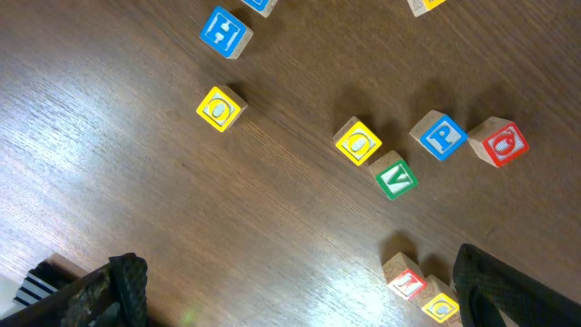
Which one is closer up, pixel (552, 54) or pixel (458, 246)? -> pixel (552, 54)
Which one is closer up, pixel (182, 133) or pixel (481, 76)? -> pixel (481, 76)
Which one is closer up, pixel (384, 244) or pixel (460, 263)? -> pixel (460, 263)
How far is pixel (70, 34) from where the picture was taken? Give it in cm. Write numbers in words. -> twenty-eight centimetres
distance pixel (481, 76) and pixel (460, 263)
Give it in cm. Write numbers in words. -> twenty-four centimetres
